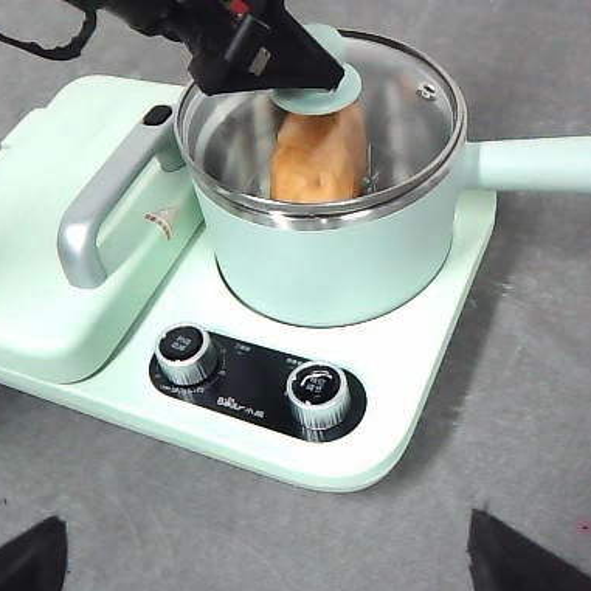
Q: Quick check: fingertips to the lid near [411, 101], along the approach axis, how far in centimetres? Return JSON.
A: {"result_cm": 32.4}
Q: For alignment with the orange-brown potato, would you move the gripper left or right? Return JSON.
A: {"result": "right"}
Q: is the lid near [411, 101] more right than the gripper fingers
Return JSON.
A: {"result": true}
Q: By how much should the gripper move forward to bring its tips level with the orange-brown potato in centimetres? Return JSON.
A: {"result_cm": 29.6}
Q: Give the up/down error between the gripper's forward axis and the lid near [411, 101], measured in the wrist camera view. Use centimetres. Return JSON. Use signs: + is up.
A: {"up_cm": 7.0}
